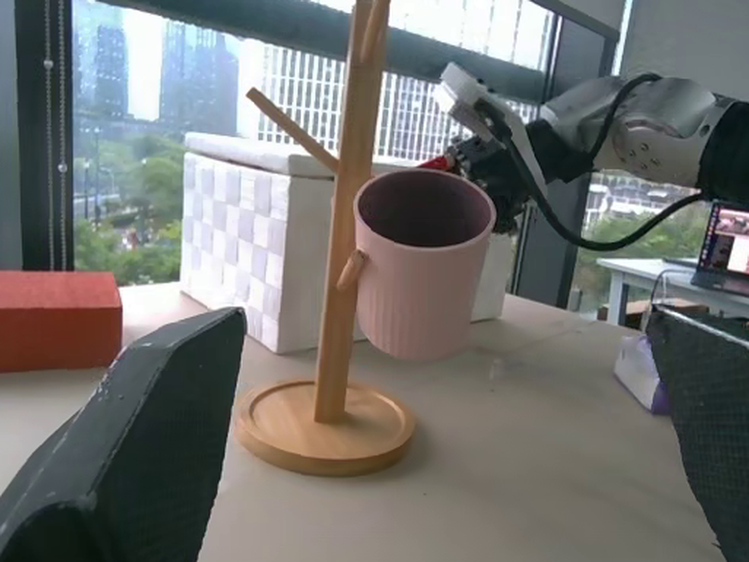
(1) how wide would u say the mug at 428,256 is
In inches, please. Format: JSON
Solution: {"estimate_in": 2.8}
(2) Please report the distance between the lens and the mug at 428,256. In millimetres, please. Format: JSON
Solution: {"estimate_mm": 321}
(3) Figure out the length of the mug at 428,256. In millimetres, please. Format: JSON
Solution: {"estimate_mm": 121}
